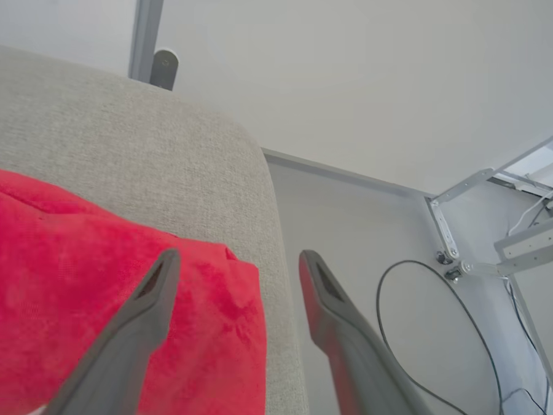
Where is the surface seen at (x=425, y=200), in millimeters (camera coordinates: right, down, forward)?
(490, -22, 1081)

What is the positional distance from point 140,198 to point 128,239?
0.247 feet

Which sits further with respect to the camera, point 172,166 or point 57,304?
point 172,166

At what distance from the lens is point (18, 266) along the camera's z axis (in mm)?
147

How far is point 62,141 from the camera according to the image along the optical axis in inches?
9.50

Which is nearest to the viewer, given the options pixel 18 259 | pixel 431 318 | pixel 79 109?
pixel 18 259

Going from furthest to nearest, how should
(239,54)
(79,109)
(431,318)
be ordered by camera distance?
(431,318)
(239,54)
(79,109)

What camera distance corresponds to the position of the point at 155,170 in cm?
28.0

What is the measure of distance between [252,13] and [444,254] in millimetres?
833

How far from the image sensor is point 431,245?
973mm

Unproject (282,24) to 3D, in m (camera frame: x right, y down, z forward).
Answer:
(0.010, -0.314, 0.526)

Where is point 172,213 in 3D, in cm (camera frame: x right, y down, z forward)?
(-9.2, 0.5, 26.3)

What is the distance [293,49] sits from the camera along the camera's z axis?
56.6 centimetres

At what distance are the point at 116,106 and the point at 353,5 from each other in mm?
428

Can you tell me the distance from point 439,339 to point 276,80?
71.9 cm

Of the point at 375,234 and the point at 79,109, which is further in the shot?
the point at 375,234

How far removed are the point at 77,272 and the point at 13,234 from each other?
4.1cm

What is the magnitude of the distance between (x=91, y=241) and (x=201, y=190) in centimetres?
13.4

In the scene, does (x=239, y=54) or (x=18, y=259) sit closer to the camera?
(x=18, y=259)

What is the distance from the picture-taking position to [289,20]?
51.9 centimetres

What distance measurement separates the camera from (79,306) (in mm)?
156

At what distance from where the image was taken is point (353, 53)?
1.936 ft

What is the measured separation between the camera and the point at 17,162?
20.9 cm
